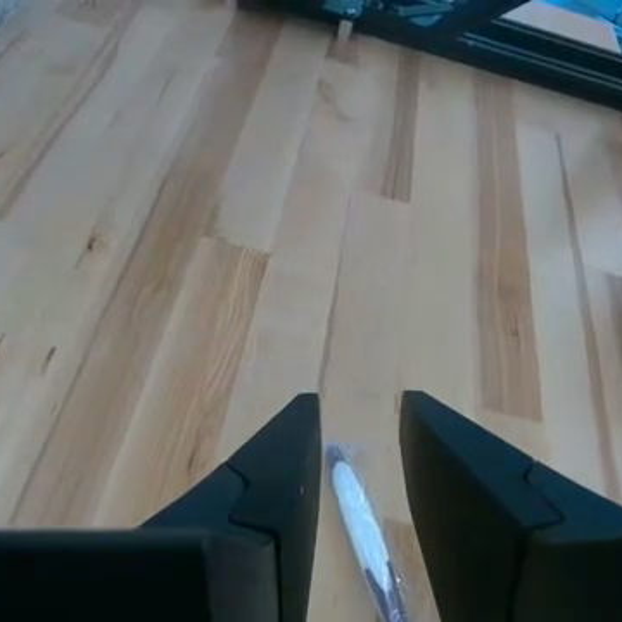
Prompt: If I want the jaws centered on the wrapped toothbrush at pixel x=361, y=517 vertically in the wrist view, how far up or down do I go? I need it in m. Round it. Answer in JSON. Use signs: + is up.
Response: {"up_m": -0.12}

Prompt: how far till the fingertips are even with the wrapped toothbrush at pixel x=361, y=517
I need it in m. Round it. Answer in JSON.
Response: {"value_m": 0.12}

